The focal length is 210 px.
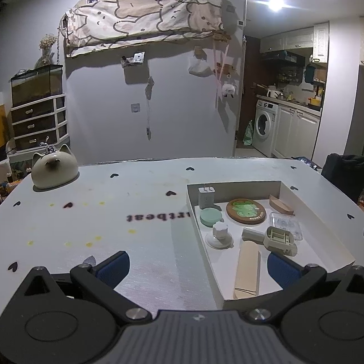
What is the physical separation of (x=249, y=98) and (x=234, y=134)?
220.9 cm

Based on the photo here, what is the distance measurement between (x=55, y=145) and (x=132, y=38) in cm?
75.5

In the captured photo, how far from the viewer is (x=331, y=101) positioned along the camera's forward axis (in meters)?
1.51

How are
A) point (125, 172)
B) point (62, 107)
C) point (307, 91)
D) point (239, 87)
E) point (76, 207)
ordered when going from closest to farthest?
point (76, 207) < point (125, 172) < point (62, 107) < point (239, 87) < point (307, 91)

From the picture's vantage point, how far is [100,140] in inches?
51.33

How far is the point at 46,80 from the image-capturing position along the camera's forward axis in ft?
2.94

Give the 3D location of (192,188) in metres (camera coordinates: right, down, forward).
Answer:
(0.025, 0.017, 0.505)

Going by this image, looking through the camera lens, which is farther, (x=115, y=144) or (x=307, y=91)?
(x=307, y=91)

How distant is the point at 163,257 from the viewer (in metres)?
0.37

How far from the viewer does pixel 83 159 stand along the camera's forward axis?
4.379 ft

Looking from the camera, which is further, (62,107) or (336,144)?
(336,144)

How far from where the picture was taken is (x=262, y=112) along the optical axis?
2903 millimetres

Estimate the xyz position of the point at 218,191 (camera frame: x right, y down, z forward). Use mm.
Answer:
(92, 24, 521)

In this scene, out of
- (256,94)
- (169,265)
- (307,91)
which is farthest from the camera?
(256,94)

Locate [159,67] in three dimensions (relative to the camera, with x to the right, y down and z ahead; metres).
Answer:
(-0.145, -0.701, 1.133)

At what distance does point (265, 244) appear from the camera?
1.220 feet

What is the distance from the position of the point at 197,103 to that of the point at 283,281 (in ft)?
4.23

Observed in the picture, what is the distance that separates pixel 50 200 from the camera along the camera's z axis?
53.7cm

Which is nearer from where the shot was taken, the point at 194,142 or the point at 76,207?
the point at 76,207

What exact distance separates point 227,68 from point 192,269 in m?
1.22

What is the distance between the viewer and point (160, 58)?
3.638ft

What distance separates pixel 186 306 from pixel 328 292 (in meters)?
0.25

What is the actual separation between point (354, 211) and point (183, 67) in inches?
45.53
